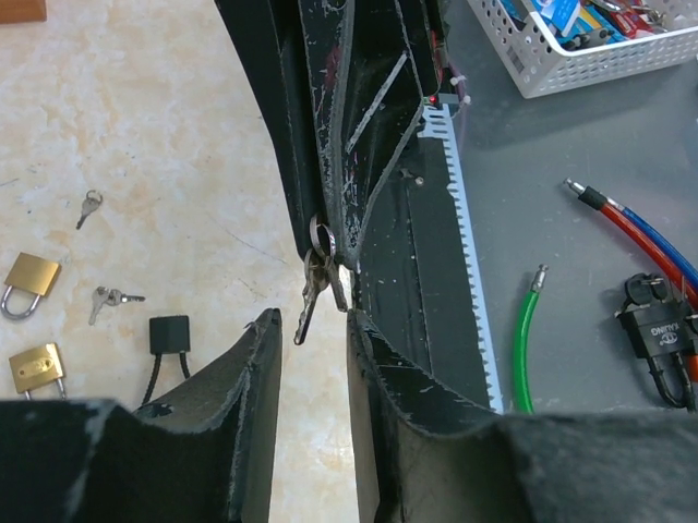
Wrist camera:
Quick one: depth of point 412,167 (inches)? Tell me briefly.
The estimated depth of point 412,167 from the camera is 20.4 in.
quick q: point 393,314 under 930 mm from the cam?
Yep.
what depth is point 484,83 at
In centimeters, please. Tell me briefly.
In camera coordinates, point 484,83 has a depth of 58.8 cm.
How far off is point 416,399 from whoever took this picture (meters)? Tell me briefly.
The distance from the camera to point 416,399 is 0.081 m.
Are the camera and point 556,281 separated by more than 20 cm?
Yep.
